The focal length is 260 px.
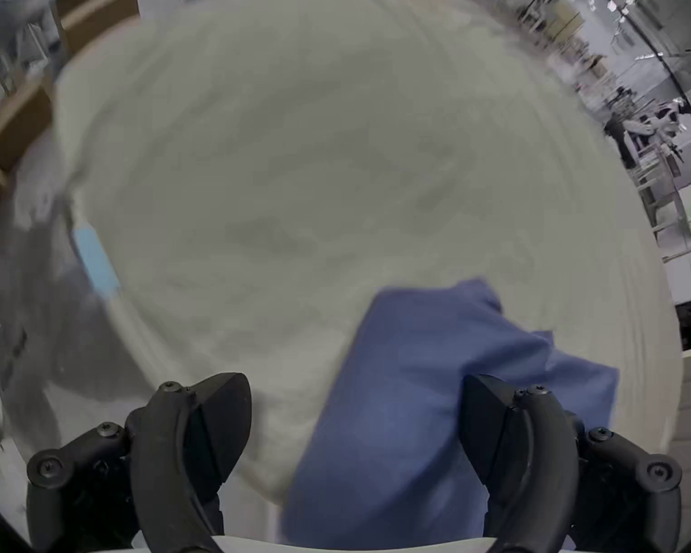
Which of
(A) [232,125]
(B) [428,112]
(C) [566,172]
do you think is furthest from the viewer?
(C) [566,172]

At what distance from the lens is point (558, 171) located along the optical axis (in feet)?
0.786

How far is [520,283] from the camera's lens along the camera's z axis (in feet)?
0.611

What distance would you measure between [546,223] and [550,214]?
0.019m

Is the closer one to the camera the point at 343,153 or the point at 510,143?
the point at 343,153

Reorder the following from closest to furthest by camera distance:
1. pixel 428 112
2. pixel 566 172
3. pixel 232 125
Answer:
pixel 232 125 → pixel 428 112 → pixel 566 172

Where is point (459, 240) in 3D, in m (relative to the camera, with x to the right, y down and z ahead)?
(0.090, -0.027, 0.189)

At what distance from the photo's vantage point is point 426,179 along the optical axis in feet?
0.638

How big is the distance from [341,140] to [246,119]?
8.1cm

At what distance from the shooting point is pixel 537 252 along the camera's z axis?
0.198 metres

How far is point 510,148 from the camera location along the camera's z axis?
0.716 ft

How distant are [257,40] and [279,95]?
0.100 meters

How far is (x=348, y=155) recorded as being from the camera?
0.187 metres

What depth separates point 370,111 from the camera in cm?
19.5

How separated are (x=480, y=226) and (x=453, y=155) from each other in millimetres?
69

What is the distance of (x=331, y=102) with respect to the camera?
0.624ft

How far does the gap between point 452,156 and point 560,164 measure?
209 mm

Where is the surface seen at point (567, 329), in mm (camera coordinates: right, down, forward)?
(224, 59, 195)

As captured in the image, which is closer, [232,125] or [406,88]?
[232,125]

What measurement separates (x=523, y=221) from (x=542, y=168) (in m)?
0.106

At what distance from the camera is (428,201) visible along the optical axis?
19.3 centimetres

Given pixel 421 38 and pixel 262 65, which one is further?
pixel 421 38

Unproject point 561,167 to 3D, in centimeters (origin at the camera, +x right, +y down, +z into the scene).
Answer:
(29.2, -14.3, 24.5)
